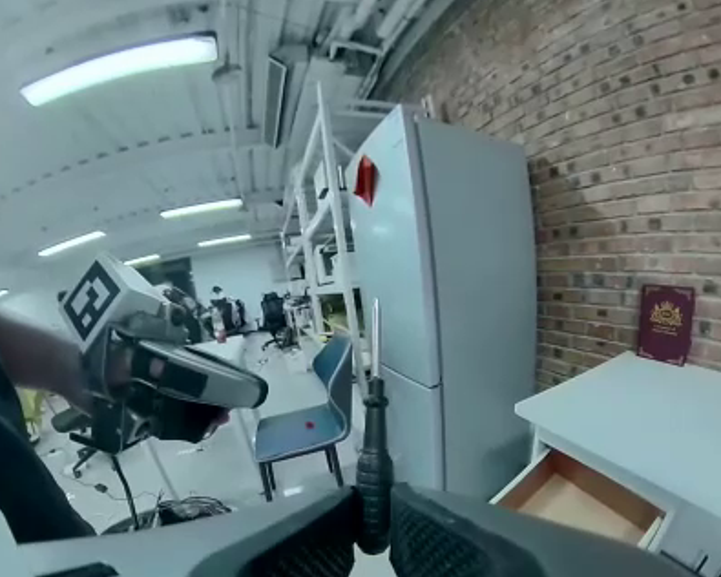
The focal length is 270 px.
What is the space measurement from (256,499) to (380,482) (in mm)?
1562

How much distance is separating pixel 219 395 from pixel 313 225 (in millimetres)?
1732

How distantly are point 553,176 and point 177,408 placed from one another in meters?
1.268

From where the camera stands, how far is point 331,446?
3.244 ft

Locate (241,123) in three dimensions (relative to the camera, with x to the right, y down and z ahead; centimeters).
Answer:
(-126.9, -183.0, 279.5)

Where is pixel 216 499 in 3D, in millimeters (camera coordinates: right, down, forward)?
(-751, 1011, 1036)

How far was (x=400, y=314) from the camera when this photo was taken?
918mm

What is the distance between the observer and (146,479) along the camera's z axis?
129.6 centimetres

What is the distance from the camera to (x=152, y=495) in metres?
1.144

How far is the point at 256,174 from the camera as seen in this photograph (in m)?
4.094

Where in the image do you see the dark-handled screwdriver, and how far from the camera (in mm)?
[369, 464], 99 mm

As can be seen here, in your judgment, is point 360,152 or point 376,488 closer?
point 376,488

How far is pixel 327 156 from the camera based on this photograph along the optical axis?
1254 millimetres

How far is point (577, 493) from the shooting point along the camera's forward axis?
16.04 inches

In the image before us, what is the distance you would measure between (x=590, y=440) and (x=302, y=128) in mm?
3090

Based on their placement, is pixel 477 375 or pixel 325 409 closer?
pixel 477 375

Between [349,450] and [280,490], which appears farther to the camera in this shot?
[349,450]

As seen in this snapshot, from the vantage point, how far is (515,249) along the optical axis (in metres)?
0.930
